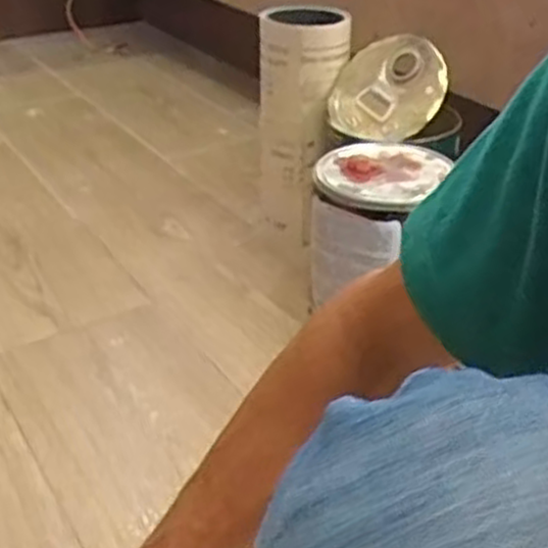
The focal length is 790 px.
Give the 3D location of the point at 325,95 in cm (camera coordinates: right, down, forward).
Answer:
(6.7, -23.5, 102.8)

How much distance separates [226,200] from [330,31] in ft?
1.24

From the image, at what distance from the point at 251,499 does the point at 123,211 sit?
32.40 inches

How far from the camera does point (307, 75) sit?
3.303 ft

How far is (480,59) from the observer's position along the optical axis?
100.4 cm

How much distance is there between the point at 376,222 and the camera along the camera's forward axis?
0.78 metres

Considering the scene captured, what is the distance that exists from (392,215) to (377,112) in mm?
240

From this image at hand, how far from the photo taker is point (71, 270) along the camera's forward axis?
42.45 inches

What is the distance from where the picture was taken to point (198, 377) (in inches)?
34.36

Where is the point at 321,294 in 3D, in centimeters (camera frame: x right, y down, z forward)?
(5.1, 2.1, 84.9)

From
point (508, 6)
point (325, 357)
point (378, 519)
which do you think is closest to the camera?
point (378, 519)

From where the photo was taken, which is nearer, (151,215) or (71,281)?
(71,281)

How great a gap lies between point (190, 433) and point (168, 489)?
72 millimetres

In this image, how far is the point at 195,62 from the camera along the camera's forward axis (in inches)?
71.39

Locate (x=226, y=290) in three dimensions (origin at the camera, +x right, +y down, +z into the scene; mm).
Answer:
(-60, 20, 1015)

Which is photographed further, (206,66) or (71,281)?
(206,66)

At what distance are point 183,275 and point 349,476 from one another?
0.88m

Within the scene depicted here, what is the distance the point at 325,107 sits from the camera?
1.03 metres

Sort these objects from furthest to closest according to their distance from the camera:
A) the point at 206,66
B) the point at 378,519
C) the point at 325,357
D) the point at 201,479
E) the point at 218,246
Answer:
the point at 206,66, the point at 218,246, the point at 201,479, the point at 325,357, the point at 378,519

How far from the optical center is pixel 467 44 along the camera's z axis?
101.1cm

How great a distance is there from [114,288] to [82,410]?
0.715 feet

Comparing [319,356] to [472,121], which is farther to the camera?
[472,121]

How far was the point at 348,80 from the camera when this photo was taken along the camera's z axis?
1.00 m
